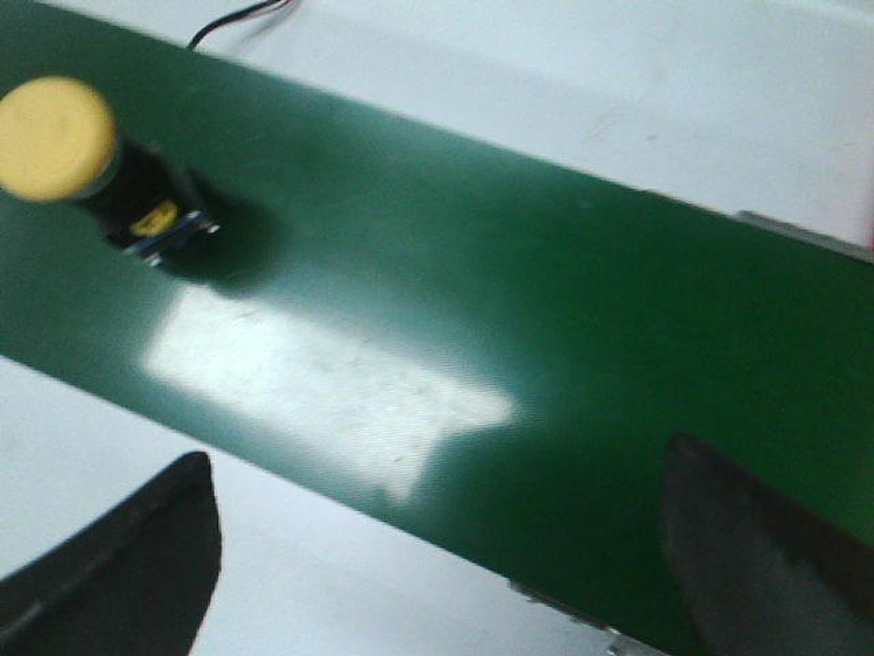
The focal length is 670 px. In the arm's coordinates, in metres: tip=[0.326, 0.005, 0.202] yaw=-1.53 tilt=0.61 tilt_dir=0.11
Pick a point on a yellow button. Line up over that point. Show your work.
Yellow button: pixel (56, 122)
Going straight down, the gripper lands at: (465, 489)
Gap right in the picture ≈ -0.106 m
Gap up in the picture ≈ 0.098 m
Picture right, in the arm's axes = (cos(yaw), sin(yaw)) = (cos(-1.53), sin(-1.53)) = (0.041, -0.999)
Picture up, in the arm's axes = (-sin(yaw), cos(yaw)) = (0.999, 0.041)
Move = gap right * picture right + gap up * picture up = -0.106 * (0.041, -0.999) + 0.098 * (0.999, 0.041) = (0.094, 0.110) m
Goal = tip + move = (0.326, 0.005) + (0.094, 0.110) = (0.420, 0.115) m
Length of the move = sqrt(0.094^2 + 0.110^2) = 0.145 m
Lined up to begin with (within 0.02 m)? 0.145 >= 0.02, so no
